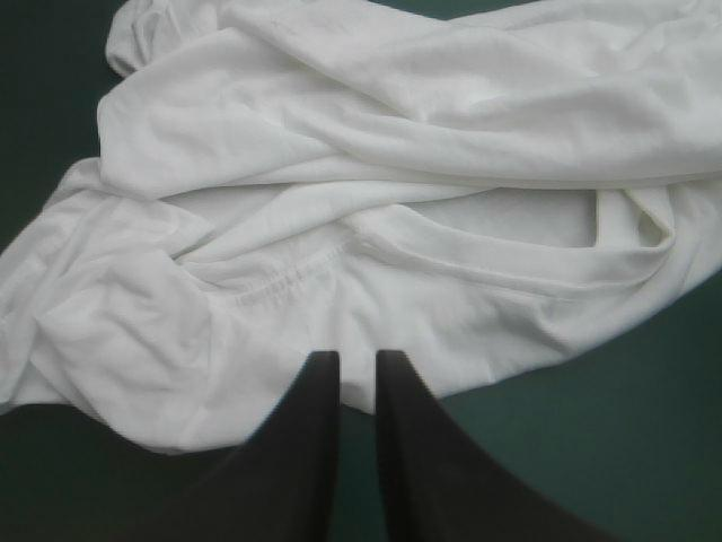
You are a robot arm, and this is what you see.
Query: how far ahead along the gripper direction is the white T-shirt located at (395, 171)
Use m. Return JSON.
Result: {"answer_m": 0.182}
